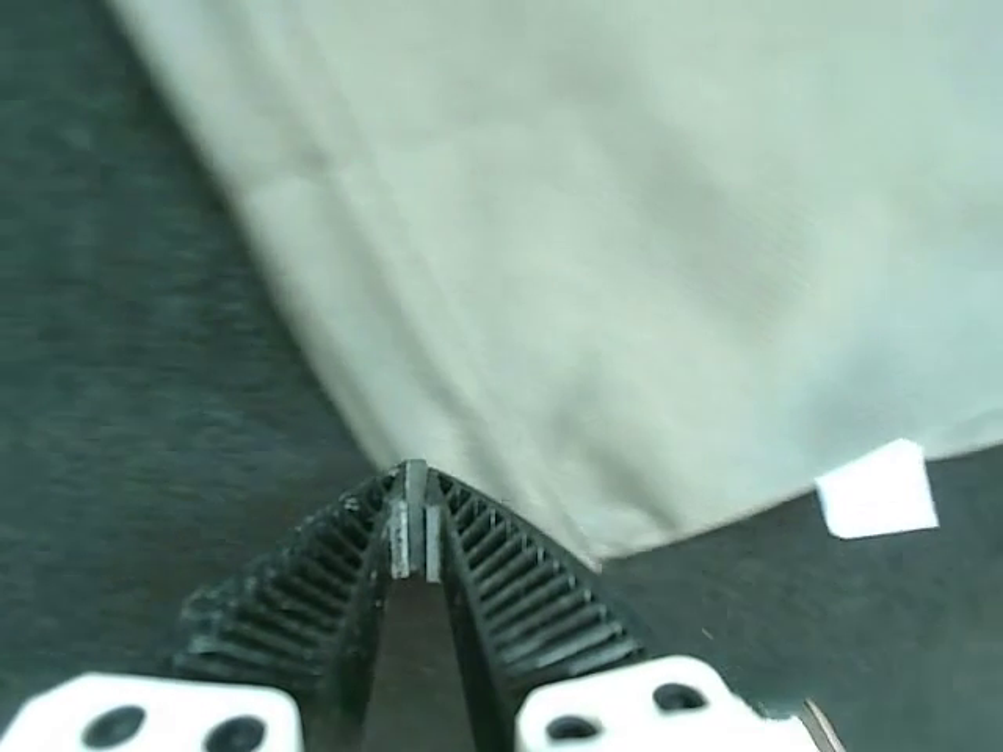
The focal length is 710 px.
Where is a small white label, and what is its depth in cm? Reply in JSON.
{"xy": [878, 489], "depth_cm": 16.6}
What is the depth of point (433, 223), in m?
0.138
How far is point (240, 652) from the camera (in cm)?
8.1
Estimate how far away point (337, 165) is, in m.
0.130
